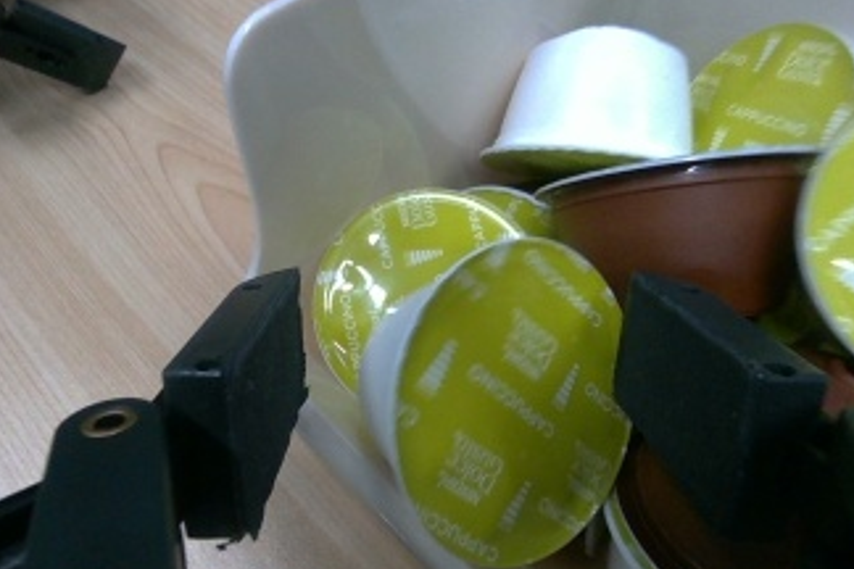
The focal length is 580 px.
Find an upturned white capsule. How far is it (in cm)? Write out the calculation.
Location: (599, 90)
Edge pixels: (507, 113), (689, 81)
Span in pixels = √((689 - 507)² + (113 - 81)²) = 185 px
Actual span ≈ 4.1 cm
Depth = focal length × actual span / span in pixels = 580 × 4.1 / 185 = 12.9 cm
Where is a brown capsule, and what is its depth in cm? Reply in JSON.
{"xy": [691, 222], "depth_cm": 8.9}
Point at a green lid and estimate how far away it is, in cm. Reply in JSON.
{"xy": [507, 406], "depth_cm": 8.5}
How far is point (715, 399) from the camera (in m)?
0.067
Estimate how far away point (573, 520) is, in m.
0.088
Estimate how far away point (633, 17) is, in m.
0.156
